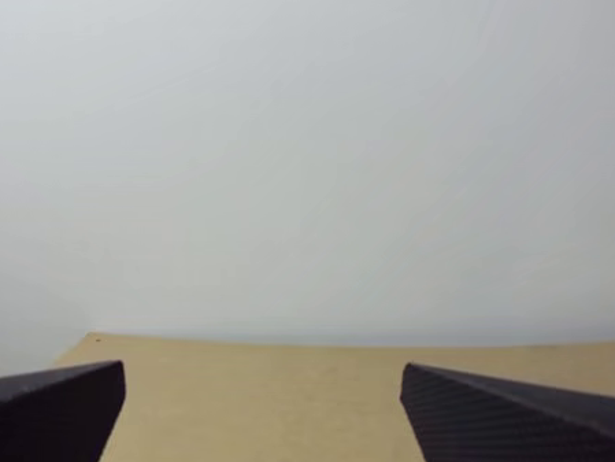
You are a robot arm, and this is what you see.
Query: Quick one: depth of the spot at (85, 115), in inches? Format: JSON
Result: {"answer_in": 20.7}
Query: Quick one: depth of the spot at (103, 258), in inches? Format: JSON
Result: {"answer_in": 21.6}
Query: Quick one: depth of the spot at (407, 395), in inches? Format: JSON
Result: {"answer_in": 4.2}
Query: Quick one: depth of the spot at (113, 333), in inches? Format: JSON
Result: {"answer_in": 22.0}
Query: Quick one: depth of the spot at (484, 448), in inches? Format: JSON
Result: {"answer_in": 2.9}
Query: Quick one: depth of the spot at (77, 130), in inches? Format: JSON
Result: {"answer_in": 20.7}
